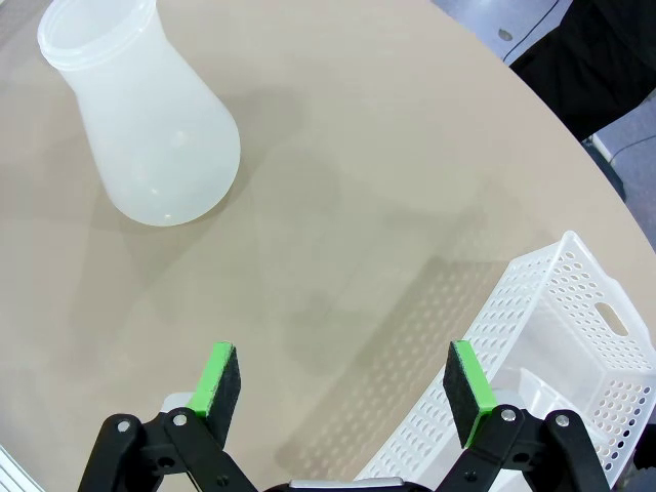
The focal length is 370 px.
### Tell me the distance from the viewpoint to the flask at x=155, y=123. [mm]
158

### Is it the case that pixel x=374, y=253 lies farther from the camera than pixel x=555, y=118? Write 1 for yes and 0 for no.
0

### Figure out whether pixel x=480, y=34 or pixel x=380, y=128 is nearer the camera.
pixel x=380, y=128

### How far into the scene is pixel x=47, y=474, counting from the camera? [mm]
202

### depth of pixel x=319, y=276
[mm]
268

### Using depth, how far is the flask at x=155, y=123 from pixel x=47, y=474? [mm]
292

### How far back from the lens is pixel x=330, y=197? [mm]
278

